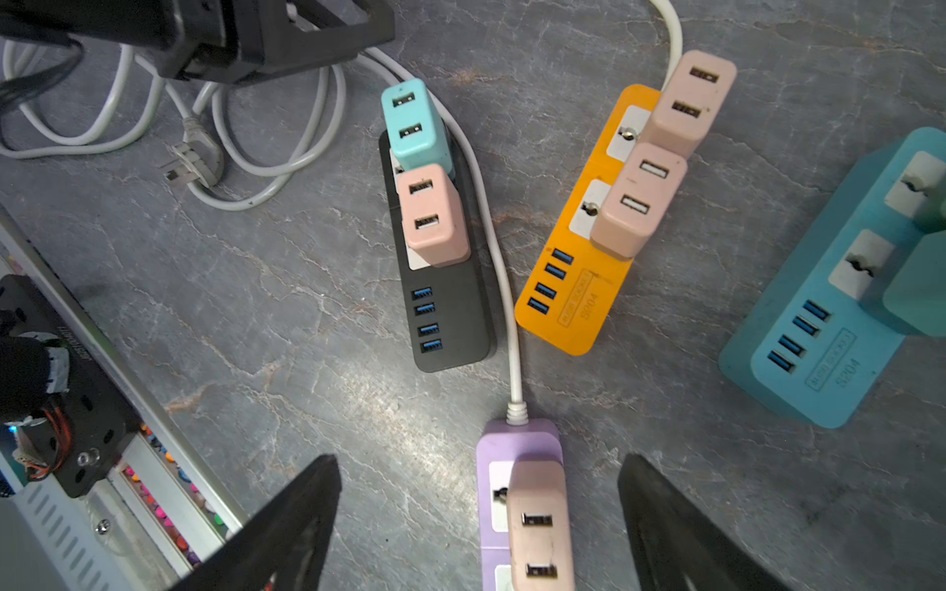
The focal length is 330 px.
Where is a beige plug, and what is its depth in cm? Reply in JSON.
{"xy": [537, 497], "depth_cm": 14.0}
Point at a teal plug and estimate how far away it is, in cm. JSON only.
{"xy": [412, 117], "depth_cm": 17.8}
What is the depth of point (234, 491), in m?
0.244
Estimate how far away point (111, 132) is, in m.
0.316
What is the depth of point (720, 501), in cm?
19.4
